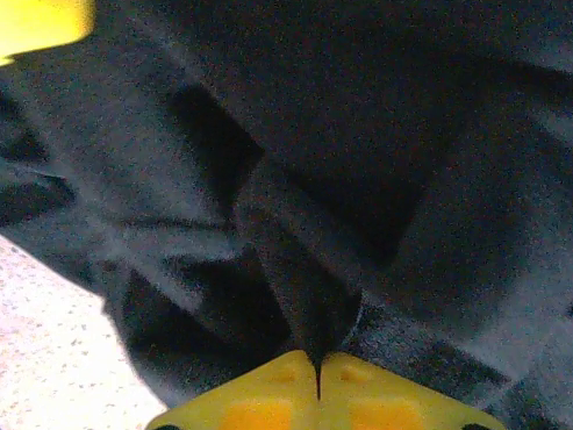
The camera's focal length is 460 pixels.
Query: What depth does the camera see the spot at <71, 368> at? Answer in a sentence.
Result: Looking through the camera, the spot at <71, 368> is about 28 cm away.
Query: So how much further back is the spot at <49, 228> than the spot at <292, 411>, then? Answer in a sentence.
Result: The additional distance from the camera to the spot at <49, 228>, beyond the spot at <292, 411>, is 23 cm.
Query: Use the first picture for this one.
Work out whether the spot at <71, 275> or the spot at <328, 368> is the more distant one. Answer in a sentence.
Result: Given the spot at <71, 275> and the spot at <328, 368>, the farther one from the lens is the spot at <71, 275>.
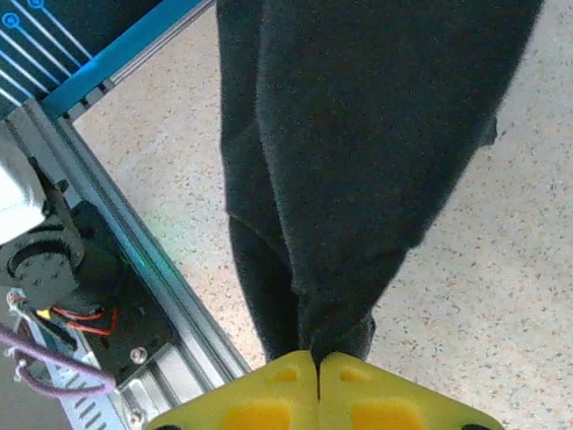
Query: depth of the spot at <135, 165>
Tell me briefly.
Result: The depth of the spot at <135, 165> is 51 cm.
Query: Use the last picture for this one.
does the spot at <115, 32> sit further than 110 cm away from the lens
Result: no
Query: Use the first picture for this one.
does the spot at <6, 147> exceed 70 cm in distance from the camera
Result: no
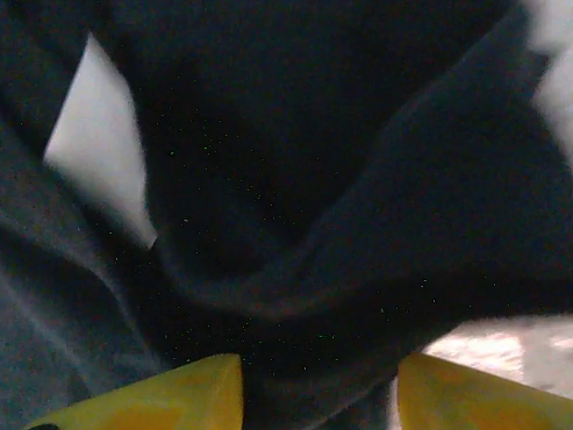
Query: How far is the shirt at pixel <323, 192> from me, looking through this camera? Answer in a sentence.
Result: The shirt at pixel <323, 192> is at a depth of 12 cm.
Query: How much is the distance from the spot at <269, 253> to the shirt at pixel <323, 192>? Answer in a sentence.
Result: Between the spot at <269, 253> and the shirt at pixel <323, 192>, the distance is 2 cm.
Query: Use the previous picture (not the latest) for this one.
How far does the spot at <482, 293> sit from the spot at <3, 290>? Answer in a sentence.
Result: Going straight from the spot at <3, 290> to the spot at <482, 293> covers 47 cm.
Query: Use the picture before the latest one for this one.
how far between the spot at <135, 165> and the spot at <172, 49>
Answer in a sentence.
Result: Measured point to point, the spot at <135, 165> and the spot at <172, 49> are 17 cm apart.
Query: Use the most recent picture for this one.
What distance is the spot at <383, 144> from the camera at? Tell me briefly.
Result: The depth at the spot at <383, 144> is 11 cm.
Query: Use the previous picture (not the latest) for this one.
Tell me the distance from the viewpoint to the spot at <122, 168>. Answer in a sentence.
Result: By my estimate, the spot at <122, 168> is 51 cm from the camera.
